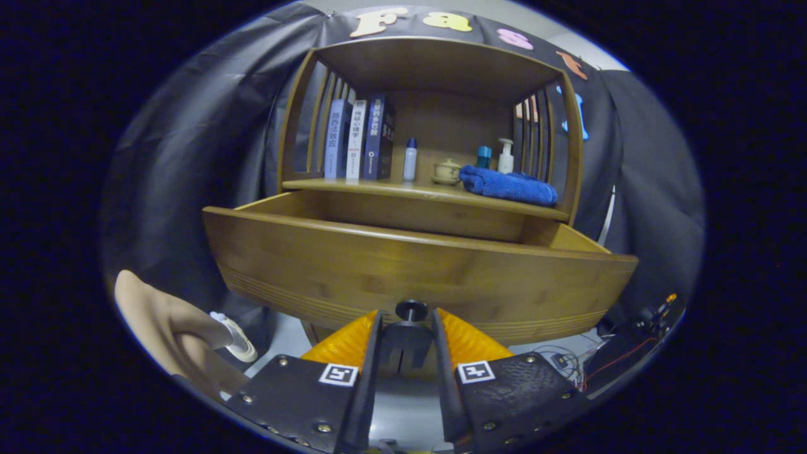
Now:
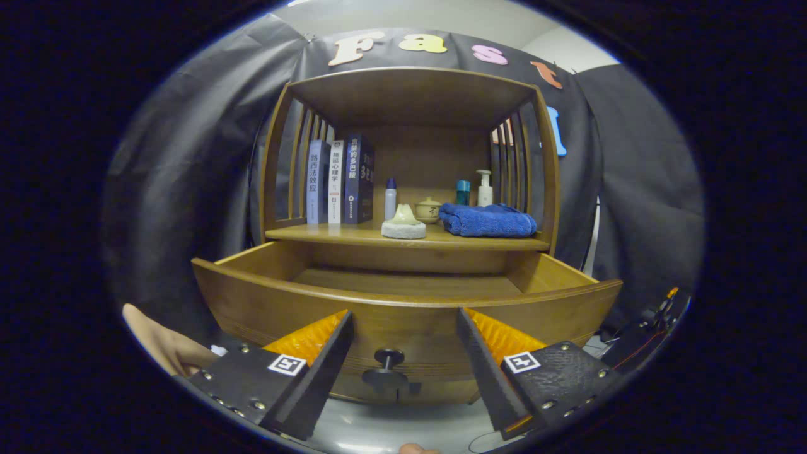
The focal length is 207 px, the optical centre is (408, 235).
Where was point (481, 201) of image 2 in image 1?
[502, 168]
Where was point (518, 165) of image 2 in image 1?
[541, 141]
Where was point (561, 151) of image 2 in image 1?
[584, 135]
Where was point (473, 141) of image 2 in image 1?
[496, 113]
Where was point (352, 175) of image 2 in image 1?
[373, 132]
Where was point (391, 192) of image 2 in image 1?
[411, 151]
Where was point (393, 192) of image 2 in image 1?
[414, 151]
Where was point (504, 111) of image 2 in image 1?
[529, 87]
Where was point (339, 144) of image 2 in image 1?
[362, 103]
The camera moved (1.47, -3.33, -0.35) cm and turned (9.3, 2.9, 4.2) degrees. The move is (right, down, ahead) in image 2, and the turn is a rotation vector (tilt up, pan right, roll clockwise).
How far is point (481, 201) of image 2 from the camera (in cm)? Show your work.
Match in image 1: (502, 168)
Lens distortion: too large to triangulate
Depth ≈ 57.4 cm
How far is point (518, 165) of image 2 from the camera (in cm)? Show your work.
Match in image 1: (541, 141)
Lens distortion: too large to triangulate
Depth ≈ 42.8 cm
